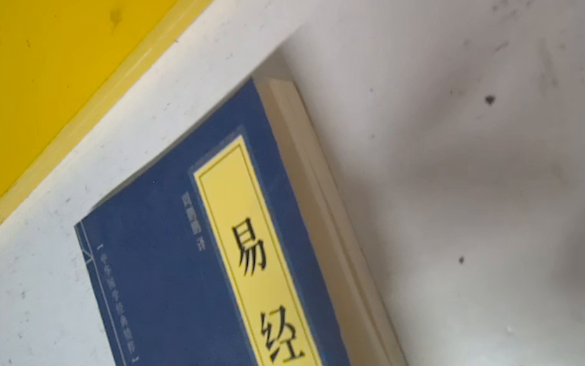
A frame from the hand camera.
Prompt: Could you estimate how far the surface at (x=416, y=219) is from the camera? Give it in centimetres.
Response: 12.9 centimetres.

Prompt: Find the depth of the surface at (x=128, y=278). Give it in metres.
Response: 0.199 metres.

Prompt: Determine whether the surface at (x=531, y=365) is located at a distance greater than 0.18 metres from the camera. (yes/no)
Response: No.

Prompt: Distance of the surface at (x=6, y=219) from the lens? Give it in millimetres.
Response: 277 millimetres.

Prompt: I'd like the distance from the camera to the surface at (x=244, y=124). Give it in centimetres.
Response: 14.4 centimetres.

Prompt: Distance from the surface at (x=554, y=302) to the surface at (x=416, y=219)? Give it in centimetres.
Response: 4.4 centimetres.

